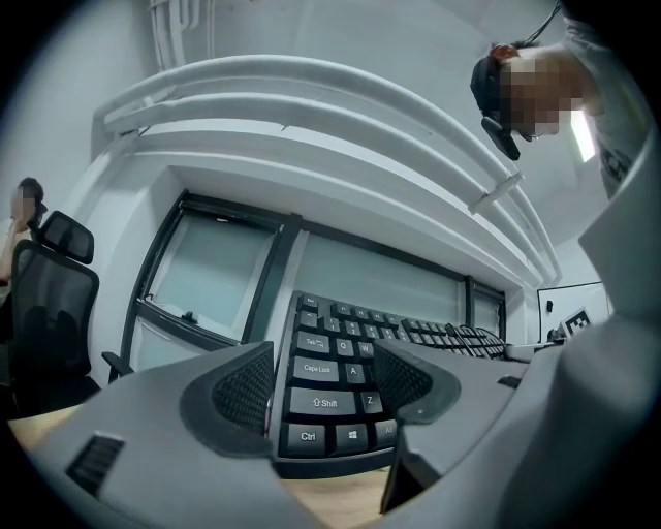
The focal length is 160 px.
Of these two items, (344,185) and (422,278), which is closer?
(344,185)

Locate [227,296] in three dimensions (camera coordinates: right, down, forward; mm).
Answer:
(-614, 194, 838)

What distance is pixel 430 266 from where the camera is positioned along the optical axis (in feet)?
3.76

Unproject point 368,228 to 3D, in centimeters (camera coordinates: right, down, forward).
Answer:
(24.7, -22.3, 95.4)

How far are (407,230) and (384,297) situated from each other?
46.8 cm

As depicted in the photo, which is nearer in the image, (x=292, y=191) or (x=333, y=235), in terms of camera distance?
(x=292, y=191)

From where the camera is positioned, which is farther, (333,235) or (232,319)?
(333,235)

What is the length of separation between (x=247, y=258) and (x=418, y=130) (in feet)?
3.78

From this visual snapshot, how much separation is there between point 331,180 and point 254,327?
2.978ft

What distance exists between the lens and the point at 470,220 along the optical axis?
2.779ft

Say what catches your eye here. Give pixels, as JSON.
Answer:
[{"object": "keyboard", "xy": [315, 406]}, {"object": "desk", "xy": [331, 498]}]

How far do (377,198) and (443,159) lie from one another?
1.327ft

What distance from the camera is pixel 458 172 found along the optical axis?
0.60 meters

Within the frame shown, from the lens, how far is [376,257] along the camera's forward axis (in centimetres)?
111.5

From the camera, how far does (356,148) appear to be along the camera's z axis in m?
0.73

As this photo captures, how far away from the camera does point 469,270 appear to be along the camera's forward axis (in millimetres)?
1092

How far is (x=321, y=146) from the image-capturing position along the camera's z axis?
2.297 ft

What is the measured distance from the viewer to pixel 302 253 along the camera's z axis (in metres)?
1.01
